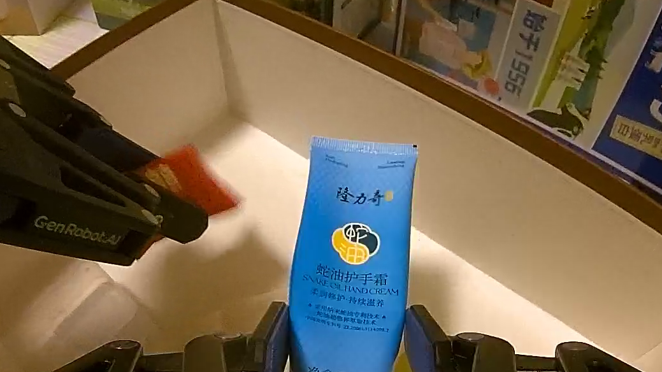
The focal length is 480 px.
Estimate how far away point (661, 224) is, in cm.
17.0
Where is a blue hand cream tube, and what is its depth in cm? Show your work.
Pixel: (350, 265)
Edges: (290, 289), (405, 298)
Size in pixels = √((405 − 290)² + (298 − 289)²) = 115 px
True size ≈ 3.1 cm
Depth = focal length × true size / size in pixels = 480 × 3.1 / 115 = 12.9 cm
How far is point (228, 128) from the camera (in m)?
0.339
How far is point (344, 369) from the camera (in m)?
0.120
